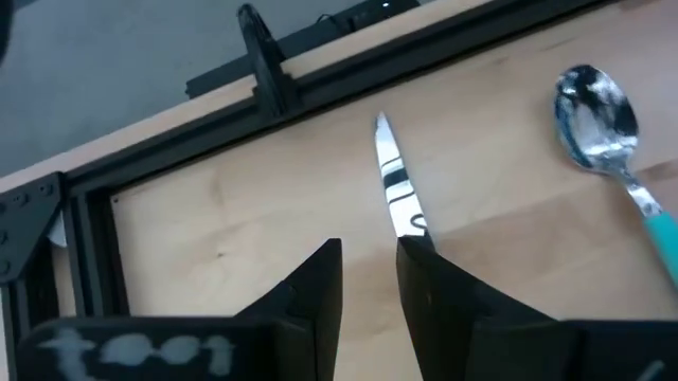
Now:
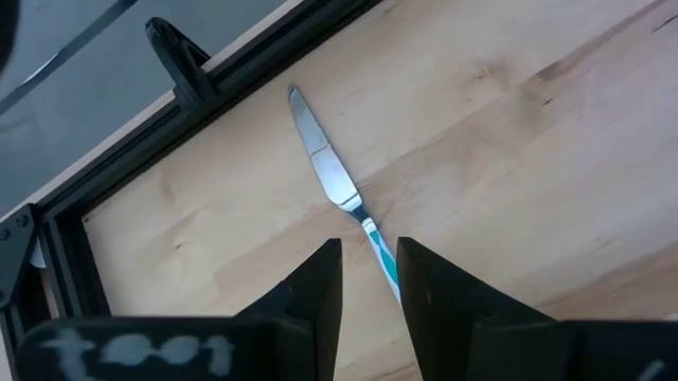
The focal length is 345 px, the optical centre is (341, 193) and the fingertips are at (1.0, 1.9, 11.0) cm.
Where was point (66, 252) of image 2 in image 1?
[93, 235]
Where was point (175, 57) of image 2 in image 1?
[265, 54]
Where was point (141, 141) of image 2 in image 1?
[201, 133]
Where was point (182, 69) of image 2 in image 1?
[272, 70]
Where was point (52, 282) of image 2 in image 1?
[72, 266]
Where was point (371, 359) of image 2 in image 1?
out of view
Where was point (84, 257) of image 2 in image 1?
[109, 243]
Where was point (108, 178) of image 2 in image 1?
[154, 164]
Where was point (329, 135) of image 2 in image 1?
[413, 178]
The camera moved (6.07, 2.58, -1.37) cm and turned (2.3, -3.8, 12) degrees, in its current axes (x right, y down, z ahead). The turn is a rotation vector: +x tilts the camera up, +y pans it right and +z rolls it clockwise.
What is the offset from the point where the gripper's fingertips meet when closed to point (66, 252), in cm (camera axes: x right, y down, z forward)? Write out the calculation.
Same point in image 1: (93, 235)
Lens distortion: small
With the camera's turn undone = (93, 235) rotated by (-2.3, 3.8, -12) degrees = (139, 294)
Disparity in x = 139 - 66 = 73 px
Pixels from centre = 139 - 341 = -202 px
Depth = (focal length · move right - pixels from centre · move ahead) / disparity = (345 · 6.07 - (-202) · (-1.37)) / 73 = (2094.15 - 276.74) / 73 = 1817.41 / 73 = 24.9 cm
Right of the camera ≈ -20.2 cm
Down from the camera ≈ 4.3 cm
Offset = (right, down, depth) - fingertips = (-20.2, 4.3, 24.9) - (1.0, 1.9, 11.0) = (-21.2, 2.4, 13.9) cm
Would closing now pinch that exact spot? no
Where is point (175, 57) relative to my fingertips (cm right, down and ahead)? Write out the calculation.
Same point in image 1: (265, 54)
Lens distortion: small
With the camera's turn undone = (265, 54) rotated by (-2.3, 3.8, -12) degrees = (265, 87)
Disparity in x = 265 - 175 = 90 px
Pixels from centre = 265 - 341 = -76 px
Depth = (focal length · move right - pixels from centre · move ahead) / disparity = (345 · 6.07 - (-76) · (-1.37)) / 90 = (2094.15 - 104.12) / 90 = 1990.03 / 90 = 22.1 cm
Right of the camera ≈ -10.8 cm
Down from the camera ≈ -8.8 cm
Offset = (right, down, depth) - fingertips = (-10.8, -8.8, 22.1) - (1.0, 1.9, 11.0) = (-11.8, -10.7, 11.1) cm
Would closing now pinch that exact spot? no
